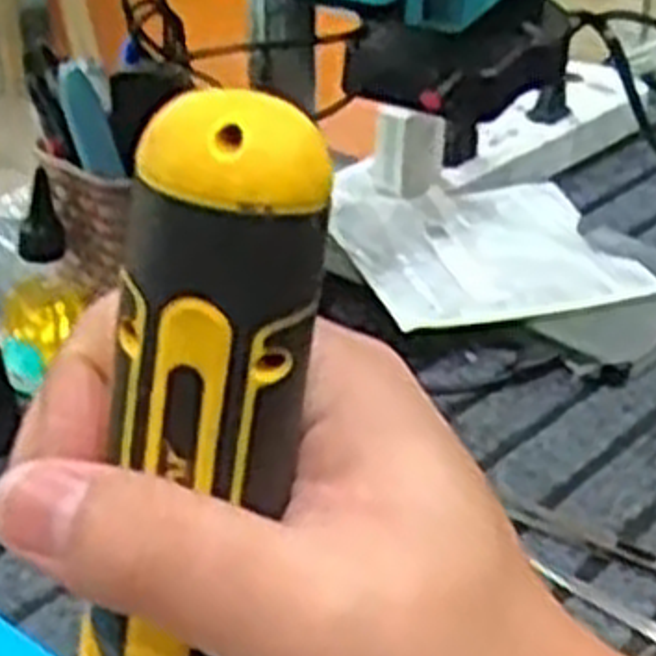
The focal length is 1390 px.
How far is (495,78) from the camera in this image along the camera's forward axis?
1.968 ft

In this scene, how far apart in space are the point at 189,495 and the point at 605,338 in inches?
16.61

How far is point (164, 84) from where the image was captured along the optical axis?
0.610m

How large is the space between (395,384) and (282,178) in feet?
0.213

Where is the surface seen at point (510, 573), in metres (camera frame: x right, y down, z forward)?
(0.037, 0.050, 0.281)

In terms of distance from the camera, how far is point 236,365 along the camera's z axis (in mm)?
248

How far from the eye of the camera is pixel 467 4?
0.559 metres

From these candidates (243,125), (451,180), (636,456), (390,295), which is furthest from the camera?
(451,180)

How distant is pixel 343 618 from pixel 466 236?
1.589ft

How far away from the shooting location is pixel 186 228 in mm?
243

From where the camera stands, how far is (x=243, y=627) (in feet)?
0.810

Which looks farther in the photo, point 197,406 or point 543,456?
point 543,456

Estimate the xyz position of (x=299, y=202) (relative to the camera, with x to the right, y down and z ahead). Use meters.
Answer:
(-0.005, -0.022, 0.243)

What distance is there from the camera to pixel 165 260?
0.245m

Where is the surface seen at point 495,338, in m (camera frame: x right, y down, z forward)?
(0.081, 0.005, 0.664)

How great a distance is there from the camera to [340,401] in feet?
0.907

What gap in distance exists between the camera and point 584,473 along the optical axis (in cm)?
58.2

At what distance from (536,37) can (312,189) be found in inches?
16.27

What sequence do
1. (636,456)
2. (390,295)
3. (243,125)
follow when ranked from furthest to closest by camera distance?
(390,295) > (636,456) > (243,125)

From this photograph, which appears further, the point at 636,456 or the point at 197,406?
the point at 636,456

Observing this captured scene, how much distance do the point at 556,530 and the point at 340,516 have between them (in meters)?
0.292

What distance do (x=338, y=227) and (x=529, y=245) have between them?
100 mm

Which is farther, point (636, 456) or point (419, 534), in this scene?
point (636, 456)
